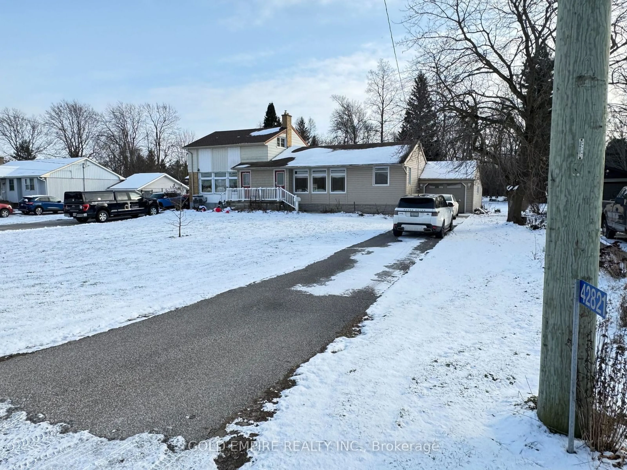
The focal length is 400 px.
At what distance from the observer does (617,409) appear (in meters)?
2.82

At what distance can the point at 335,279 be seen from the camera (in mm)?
8609

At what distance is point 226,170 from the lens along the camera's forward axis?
32125 millimetres

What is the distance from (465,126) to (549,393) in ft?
53.4

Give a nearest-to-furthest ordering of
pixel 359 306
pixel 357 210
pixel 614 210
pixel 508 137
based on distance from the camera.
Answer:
1. pixel 359 306
2. pixel 614 210
3. pixel 508 137
4. pixel 357 210

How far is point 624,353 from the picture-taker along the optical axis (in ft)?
12.8

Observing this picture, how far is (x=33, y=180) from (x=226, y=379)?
45579 mm

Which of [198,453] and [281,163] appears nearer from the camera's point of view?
[198,453]

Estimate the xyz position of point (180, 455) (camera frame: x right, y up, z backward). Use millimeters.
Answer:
(-921, -1532, -2750)

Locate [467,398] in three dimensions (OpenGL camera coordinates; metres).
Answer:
(1.34, -1.42, -3.45)

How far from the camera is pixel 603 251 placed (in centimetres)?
925

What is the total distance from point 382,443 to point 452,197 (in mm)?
22691

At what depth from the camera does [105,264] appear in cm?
1023

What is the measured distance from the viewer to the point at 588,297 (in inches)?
101

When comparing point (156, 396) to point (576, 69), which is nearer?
point (576, 69)

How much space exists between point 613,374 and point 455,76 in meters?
16.4

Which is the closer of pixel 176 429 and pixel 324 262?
pixel 176 429

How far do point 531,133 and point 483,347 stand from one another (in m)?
15.2

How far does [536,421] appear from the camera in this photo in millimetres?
2938

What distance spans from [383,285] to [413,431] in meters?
5.11

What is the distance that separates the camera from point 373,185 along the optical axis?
27.2 metres

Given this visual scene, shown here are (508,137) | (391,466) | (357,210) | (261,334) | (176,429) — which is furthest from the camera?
(357,210)

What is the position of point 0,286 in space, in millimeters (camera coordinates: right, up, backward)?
(-6289, -1039, -7965)
